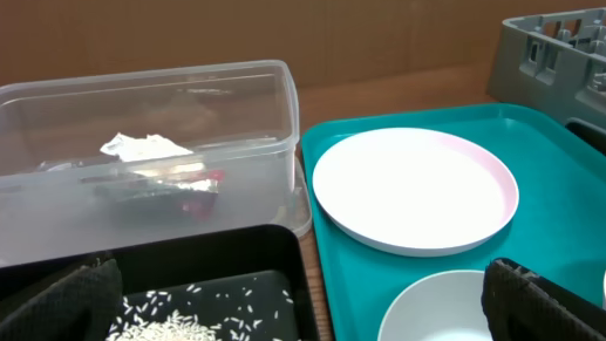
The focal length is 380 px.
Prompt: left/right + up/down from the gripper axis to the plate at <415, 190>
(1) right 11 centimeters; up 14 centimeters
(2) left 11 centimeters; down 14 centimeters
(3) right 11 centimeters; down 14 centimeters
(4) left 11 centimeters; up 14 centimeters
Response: (3) right 11 centimeters; down 14 centimeters

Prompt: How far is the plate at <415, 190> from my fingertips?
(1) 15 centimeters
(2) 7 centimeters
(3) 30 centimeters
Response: (3) 30 centimeters

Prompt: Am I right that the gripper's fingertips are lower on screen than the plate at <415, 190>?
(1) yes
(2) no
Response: (1) yes

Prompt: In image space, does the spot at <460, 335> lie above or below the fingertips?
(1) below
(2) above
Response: (1) below

